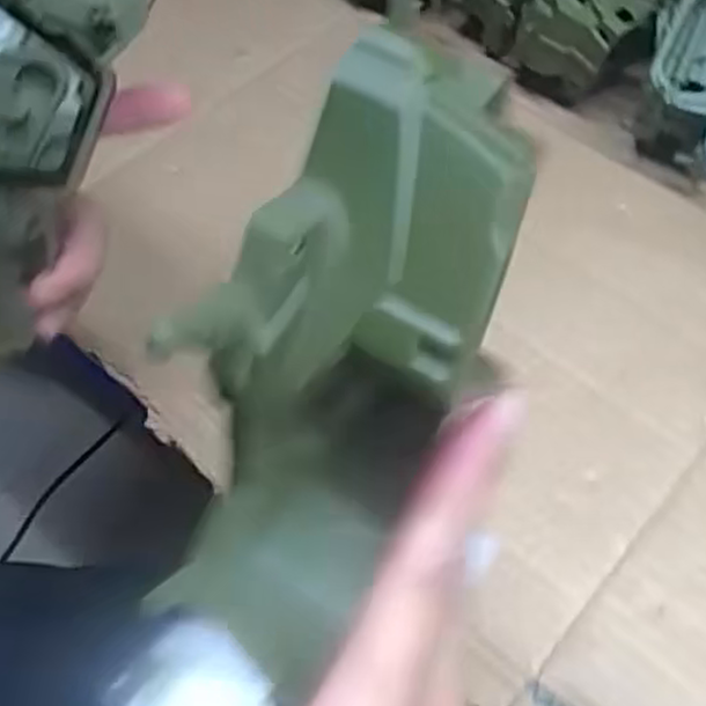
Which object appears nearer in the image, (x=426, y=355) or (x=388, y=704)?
(x=426, y=355)

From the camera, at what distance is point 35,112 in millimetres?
269

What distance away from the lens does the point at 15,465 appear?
108.8cm

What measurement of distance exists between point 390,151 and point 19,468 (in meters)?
1.054

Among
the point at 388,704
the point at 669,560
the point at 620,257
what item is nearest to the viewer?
the point at 388,704

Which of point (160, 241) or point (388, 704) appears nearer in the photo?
point (388, 704)

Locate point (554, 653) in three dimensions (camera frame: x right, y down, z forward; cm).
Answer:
(7.5, 11.0, 31.7)

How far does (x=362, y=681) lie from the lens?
16.7 cm

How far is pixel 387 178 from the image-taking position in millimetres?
139

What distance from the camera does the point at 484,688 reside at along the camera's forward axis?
30.8cm

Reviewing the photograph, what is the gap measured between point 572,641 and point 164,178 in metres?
0.299

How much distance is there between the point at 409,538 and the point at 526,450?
196 millimetres

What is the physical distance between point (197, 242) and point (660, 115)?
240 millimetres

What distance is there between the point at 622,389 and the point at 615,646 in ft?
0.365

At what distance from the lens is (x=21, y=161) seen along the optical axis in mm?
277

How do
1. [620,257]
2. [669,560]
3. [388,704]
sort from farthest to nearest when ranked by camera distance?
[620,257]
[669,560]
[388,704]

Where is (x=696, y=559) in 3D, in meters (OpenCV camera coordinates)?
(0.135, 0.081, 0.331)

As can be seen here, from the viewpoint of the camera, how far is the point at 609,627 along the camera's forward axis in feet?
1.047

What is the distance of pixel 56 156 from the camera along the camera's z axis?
278 mm

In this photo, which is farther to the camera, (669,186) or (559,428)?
(669,186)

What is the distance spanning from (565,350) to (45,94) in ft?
0.787

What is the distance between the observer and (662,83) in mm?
388

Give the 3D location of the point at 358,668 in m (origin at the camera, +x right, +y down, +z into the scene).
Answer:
(0.001, 0.060, 0.168)
